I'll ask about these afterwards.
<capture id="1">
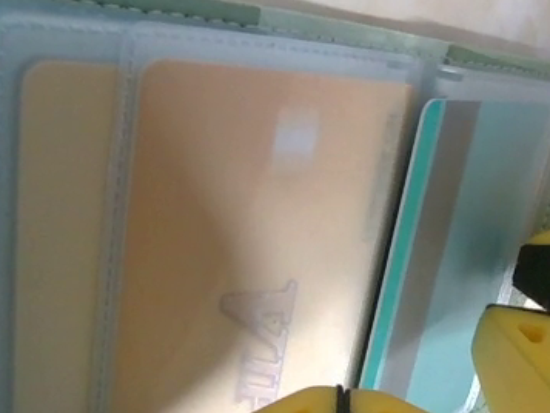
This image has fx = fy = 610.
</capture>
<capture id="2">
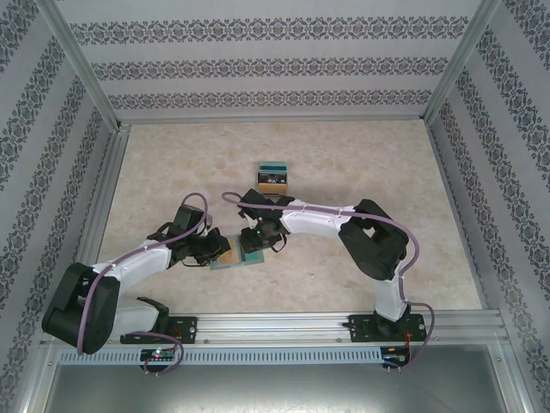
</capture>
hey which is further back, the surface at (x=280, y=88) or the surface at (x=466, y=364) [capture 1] the surface at (x=466, y=364)
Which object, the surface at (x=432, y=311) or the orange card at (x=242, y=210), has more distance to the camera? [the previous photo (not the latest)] the surface at (x=432, y=311)
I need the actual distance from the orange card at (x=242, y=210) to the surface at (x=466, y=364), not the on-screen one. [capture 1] 9.3 cm
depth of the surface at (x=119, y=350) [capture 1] 9.5 cm
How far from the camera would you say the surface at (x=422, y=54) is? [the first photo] 11.7 cm
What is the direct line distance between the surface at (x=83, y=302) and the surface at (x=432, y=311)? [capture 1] 8.5 cm
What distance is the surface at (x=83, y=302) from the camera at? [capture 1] 8.9 cm
